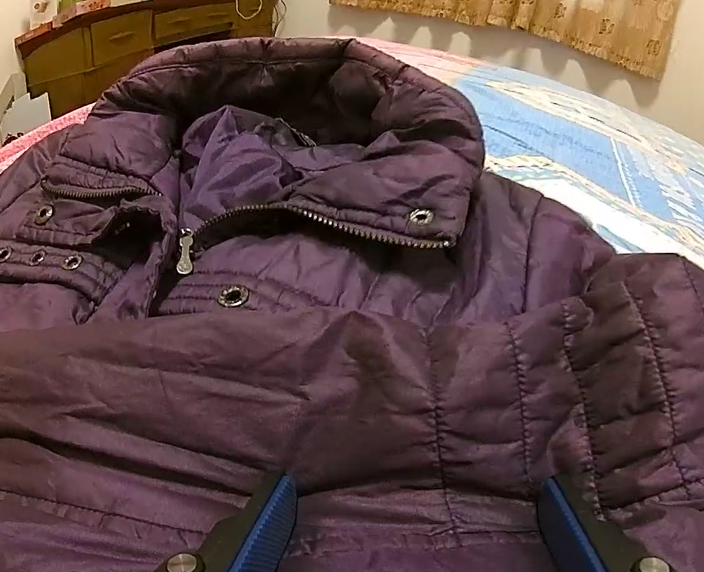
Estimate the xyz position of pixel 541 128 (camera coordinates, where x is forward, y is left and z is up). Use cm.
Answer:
(42.1, -20.2, 18.6)

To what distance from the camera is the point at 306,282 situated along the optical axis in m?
0.145

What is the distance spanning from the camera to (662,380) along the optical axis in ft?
0.277

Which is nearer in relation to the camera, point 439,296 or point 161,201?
point 439,296

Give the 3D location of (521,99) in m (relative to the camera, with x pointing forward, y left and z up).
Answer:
(0.548, -0.233, 0.286)

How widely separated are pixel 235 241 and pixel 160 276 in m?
0.034

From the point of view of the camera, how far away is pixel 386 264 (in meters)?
0.152

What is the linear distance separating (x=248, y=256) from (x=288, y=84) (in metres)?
0.151

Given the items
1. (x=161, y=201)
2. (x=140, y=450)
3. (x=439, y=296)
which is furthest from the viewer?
(x=161, y=201)

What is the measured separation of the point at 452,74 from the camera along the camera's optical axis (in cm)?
63.7

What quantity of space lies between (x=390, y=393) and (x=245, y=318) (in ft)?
0.141

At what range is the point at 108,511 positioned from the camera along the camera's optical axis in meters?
0.090

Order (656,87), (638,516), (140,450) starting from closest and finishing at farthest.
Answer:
(638,516) → (140,450) → (656,87)

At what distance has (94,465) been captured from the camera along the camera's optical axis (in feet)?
0.315

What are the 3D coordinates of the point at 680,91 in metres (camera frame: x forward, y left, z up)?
(1.221, -1.277, 0.900)

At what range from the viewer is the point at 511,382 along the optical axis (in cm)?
10.1

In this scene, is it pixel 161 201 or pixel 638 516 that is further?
pixel 161 201

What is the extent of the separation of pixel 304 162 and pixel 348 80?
0.213 feet

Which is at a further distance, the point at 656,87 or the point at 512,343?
the point at 656,87

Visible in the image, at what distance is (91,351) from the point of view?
0.345ft

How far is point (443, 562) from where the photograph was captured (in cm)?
8.7

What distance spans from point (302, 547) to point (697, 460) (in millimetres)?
107

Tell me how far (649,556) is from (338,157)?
22.3 centimetres
